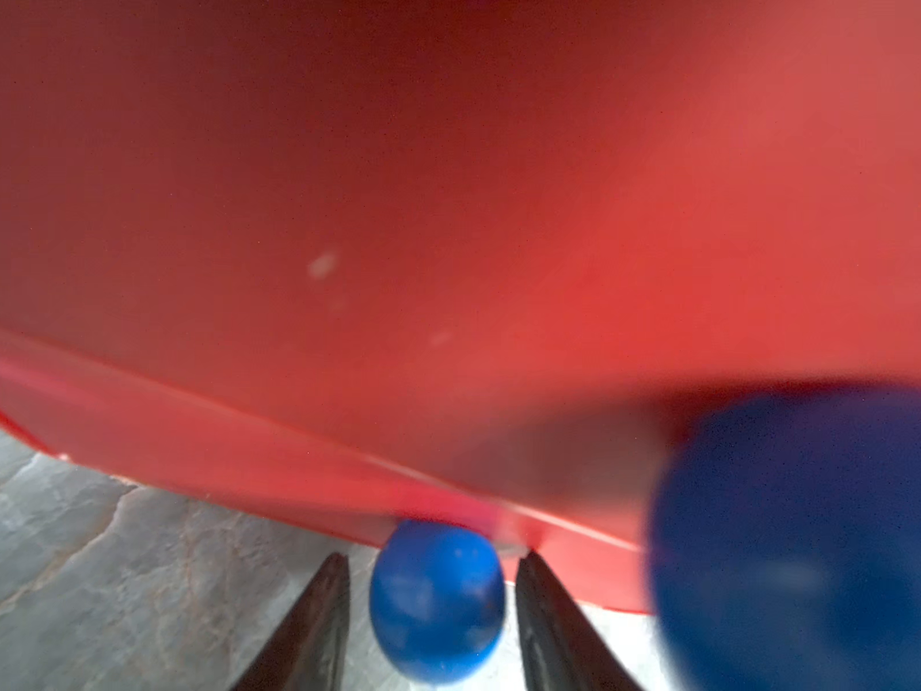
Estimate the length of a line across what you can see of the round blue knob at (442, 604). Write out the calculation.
Physical size ≈ 2.9 cm
Endpoints: (369, 591), (504, 616)
Size in the image = √((504 - 369)² + (616 - 591)²) = 137 px
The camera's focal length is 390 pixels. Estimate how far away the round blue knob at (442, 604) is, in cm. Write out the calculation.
Depth = focal length × physical size / size in the image = 390 × 2.9 / 137 = 8.3 cm
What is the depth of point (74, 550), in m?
0.093
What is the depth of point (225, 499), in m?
0.104
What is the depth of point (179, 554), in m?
0.101
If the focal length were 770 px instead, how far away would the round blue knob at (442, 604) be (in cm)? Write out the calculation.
Depth = focal length × physical size / size in the image = 770 × 2.9 / 137 = 16.3 cm
